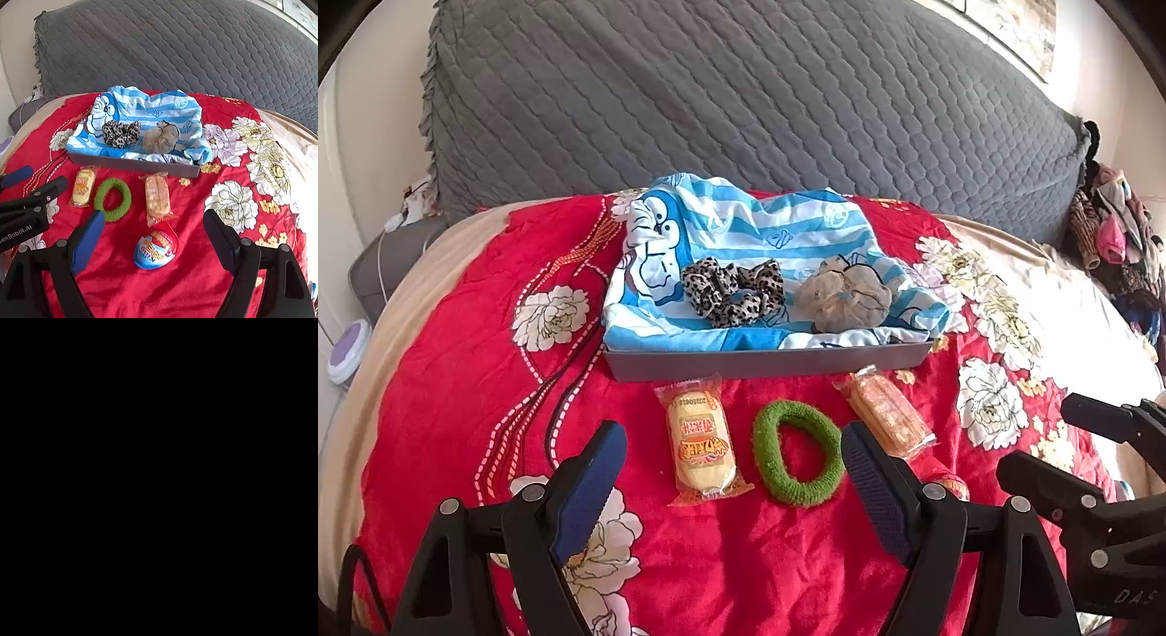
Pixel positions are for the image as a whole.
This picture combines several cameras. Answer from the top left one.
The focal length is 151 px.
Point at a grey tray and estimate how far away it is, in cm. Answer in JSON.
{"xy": [132, 165], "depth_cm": 29.6}
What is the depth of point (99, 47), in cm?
46.6
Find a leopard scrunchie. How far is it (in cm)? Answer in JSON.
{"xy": [121, 134], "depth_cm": 33.9}
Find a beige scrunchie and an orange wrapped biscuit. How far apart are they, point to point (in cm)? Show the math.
Beige scrunchie: pixel (161, 139), depth ~ 29.2 cm
Orange wrapped biscuit: pixel (158, 197), depth ~ 23.9 cm
Gap across the image ~ 10.4 cm
Depth gap = 29.2 - 23.9 = 5.3 cm
Straight-line distance = sqrt(gap across the image**2 + depth gap**2) = sqrt(10.4**2 + 5.3**2) = 11.7 cm
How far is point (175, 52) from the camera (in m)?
0.475
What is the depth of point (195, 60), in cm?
48.4
